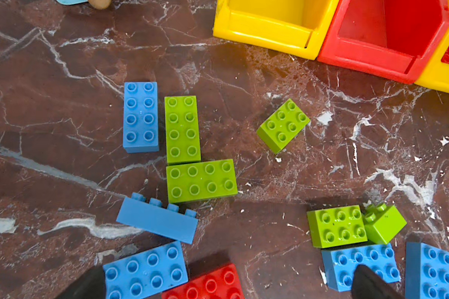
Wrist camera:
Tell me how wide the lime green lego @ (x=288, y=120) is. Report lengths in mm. 32 millimeters.
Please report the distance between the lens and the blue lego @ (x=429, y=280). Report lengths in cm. 24.2 centimeters.
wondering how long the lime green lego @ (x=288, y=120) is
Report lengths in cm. 5.1 centimeters.
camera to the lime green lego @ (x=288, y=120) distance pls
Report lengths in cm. 26.9 centimeters.
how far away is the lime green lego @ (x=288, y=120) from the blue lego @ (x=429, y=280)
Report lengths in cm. 19.5 centimeters.
